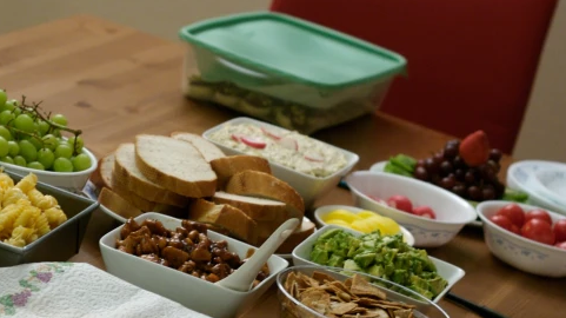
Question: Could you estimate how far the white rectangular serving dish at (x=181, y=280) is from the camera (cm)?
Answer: 128 cm

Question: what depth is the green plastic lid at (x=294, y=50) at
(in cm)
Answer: 194 cm

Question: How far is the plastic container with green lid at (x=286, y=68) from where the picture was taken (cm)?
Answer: 183 cm

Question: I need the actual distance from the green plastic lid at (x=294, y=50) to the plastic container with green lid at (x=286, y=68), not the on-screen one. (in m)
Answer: 0.12 m

